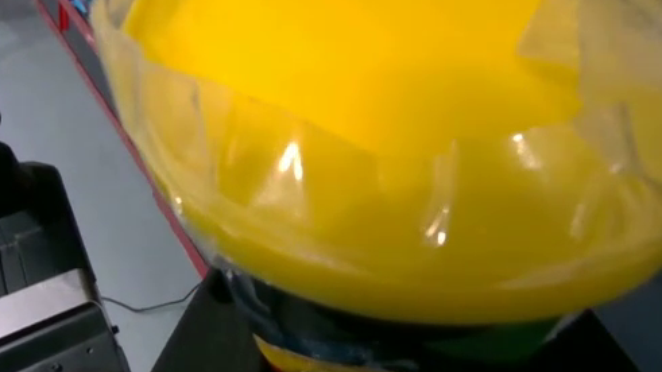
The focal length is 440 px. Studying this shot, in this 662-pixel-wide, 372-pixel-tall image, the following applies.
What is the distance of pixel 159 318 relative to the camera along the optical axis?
4.213 ft

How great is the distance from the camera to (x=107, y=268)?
1367mm

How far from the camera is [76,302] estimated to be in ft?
1.631

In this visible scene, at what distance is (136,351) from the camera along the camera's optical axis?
1.230 metres

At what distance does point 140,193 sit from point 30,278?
3.474 ft

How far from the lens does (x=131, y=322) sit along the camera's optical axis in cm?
127.8

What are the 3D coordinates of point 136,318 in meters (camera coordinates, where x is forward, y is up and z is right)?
(1.286, -0.385, -0.561)

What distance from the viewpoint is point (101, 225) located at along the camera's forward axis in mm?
1453

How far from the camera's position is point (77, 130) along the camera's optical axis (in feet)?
5.576

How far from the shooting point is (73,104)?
1778 millimetres

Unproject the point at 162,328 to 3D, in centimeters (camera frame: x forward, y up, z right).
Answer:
(126.7, -40.6, -48.0)

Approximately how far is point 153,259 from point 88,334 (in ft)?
3.088

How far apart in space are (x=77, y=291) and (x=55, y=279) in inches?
1.26

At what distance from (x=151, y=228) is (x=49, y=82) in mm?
919

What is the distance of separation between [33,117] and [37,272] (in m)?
1.520

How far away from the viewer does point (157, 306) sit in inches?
51.12

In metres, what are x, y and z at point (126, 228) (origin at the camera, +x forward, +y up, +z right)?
(1.444, -0.139, -0.664)
